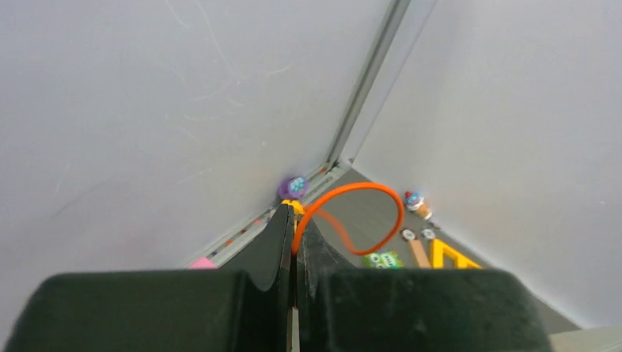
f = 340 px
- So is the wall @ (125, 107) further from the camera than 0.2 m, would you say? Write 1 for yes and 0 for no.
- 1
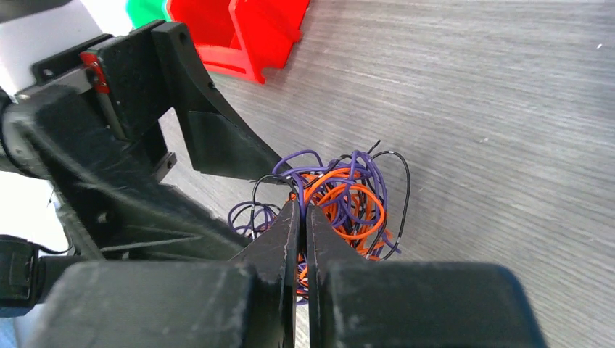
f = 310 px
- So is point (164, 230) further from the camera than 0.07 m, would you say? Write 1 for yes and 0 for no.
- 1
